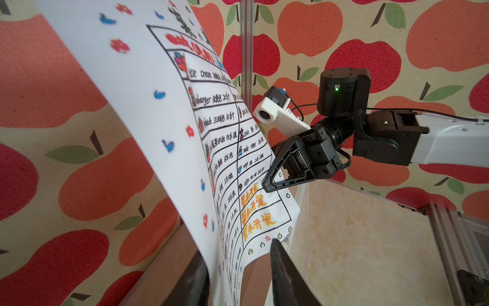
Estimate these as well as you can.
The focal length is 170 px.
Check: the paper near (140, 45) lies to the left of the end effector? Write 1 for yes and 0 for no.
1
Find the depth of the paper near (140, 45).
approx. 57 mm
From the hand camera, give the paper near (140, 45)'s vertical offset from the gripper centerline.
91 mm up
